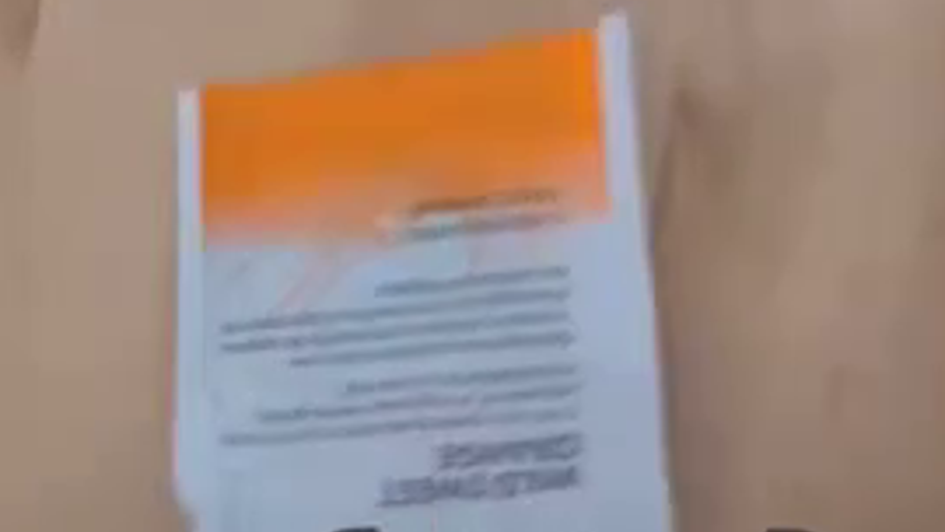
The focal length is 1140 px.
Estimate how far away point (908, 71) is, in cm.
14.4
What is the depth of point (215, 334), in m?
0.153
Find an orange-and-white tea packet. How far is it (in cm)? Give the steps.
Pixel: (414, 323)
Endpoints: (176, 369), (653, 326)
Size in pixels = sqrt((653 - 176)^2 + (369 - 326)^2) = 479 px
True size: about 6.4 cm
Distance from the camera = focal length * true size / size in pixels = 1140 * 6.4 / 479 = 15.2 cm
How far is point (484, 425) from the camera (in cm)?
14.5
